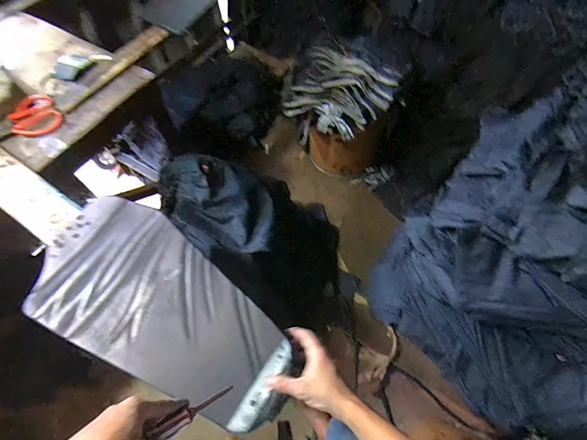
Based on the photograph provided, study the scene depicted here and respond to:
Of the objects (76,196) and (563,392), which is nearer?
(563,392)

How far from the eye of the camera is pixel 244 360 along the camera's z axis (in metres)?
0.490

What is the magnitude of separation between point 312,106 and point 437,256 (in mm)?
686

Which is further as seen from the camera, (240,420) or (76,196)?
(76,196)

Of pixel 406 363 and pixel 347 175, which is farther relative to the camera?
pixel 347 175

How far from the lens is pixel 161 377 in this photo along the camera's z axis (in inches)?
18.52

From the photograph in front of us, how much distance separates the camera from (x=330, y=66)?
3.781ft

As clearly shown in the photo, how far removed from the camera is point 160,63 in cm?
158.1

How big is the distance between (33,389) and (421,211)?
166.6 centimetres

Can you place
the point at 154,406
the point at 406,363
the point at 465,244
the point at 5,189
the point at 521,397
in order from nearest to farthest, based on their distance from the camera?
1. the point at 154,406
2. the point at 5,189
3. the point at 465,244
4. the point at 521,397
5. the point at 406,363

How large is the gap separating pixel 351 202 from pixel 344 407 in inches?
47.94

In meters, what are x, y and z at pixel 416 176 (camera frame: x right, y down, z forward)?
(0.561, -0.200, 1.417)

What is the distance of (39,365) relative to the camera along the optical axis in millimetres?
1199

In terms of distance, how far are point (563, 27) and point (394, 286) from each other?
95.5cm

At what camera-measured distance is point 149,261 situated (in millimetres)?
560

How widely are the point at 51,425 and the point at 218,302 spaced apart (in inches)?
45.30

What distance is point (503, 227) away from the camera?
0.705 meters

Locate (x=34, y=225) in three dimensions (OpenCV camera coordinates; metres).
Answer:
(-0.496, 0.010, 0.592)

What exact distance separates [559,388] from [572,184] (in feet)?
2.281

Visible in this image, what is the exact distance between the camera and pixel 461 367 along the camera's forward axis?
97.1 centimetres

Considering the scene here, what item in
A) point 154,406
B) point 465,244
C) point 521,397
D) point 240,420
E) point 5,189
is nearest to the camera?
point 154,406

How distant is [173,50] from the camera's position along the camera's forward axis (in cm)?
159.3

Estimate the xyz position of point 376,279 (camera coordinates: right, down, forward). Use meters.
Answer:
(0.341, 0.243, 1.268)
